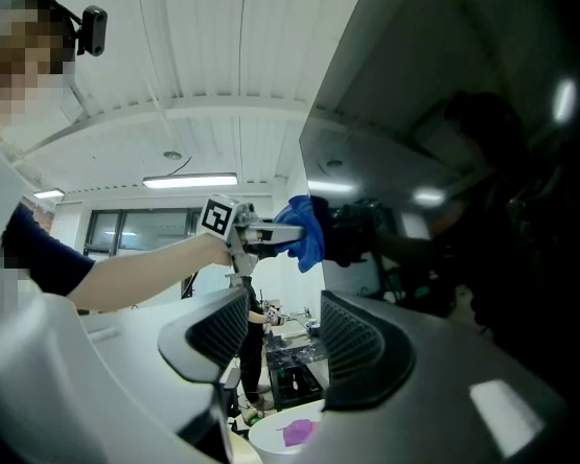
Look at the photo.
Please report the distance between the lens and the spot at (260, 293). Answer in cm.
Approx. 221.4 centimetres
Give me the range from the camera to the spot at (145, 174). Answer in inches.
Approx. 73.5 inches
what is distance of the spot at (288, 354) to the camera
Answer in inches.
Approx. 38.5 inches
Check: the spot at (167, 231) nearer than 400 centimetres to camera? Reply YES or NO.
YES
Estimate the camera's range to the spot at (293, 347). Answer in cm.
Approx. 101.8 centimetres
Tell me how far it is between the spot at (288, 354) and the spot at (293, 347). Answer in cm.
Approx. 6.0 centimetres
